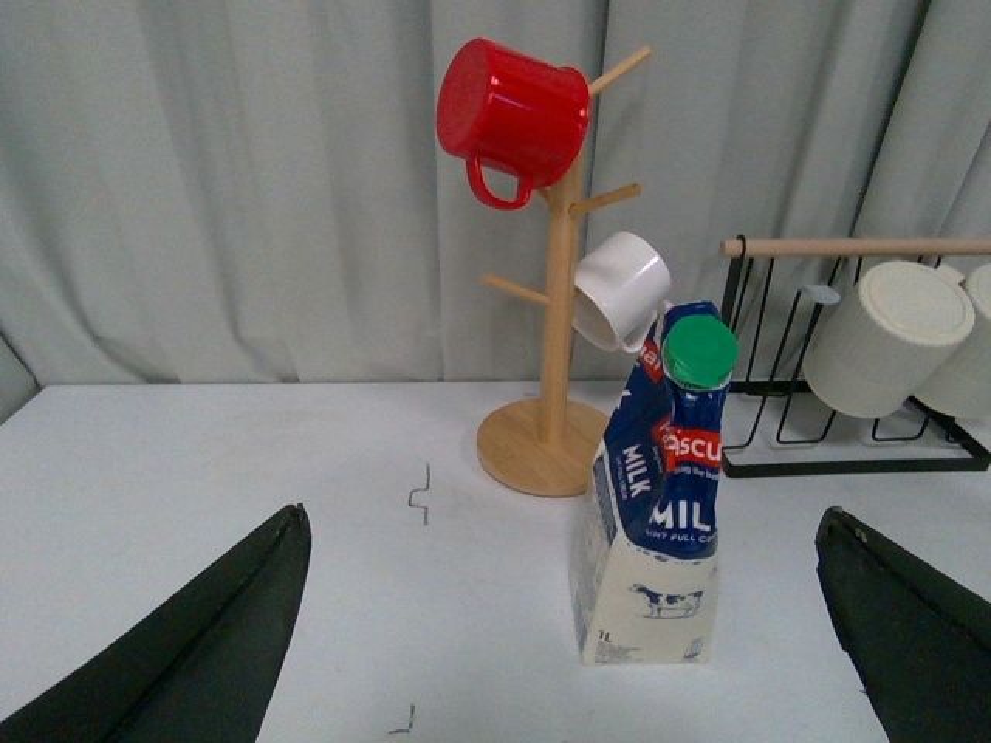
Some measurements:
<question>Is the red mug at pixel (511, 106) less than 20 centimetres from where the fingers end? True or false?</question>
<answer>False.</answer>
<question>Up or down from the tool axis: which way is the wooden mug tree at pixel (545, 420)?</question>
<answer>Down.</answer>
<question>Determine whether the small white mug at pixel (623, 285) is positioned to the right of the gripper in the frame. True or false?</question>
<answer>True.</answer>
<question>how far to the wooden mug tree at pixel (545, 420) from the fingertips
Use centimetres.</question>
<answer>Approximately 40.1 centimetres.</answer>
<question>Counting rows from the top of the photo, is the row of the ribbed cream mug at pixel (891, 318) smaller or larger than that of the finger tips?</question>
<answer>Smaller.</answer>
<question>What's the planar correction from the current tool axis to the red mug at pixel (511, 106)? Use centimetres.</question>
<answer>Right by 0.1 centimetres / up by 3.2 centimetres.</answer>
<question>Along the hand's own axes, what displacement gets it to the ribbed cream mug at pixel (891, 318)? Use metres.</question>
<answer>Right by 0.251 metres / down by 0.096 metres / forward by 0.291 metres.</answer>
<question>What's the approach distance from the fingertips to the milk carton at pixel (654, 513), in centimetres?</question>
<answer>Approximately 13.1 centimetres.</answer>
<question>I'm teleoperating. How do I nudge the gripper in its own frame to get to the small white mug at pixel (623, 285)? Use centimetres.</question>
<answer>Right by 8.4 centimetres / down by 9.3 centimetres / forward by 34.1 centimetres.</answer>
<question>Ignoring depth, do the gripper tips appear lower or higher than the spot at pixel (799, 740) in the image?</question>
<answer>Higher.</answer>
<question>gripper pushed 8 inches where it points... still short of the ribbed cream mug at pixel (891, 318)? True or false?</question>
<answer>True.</answer>
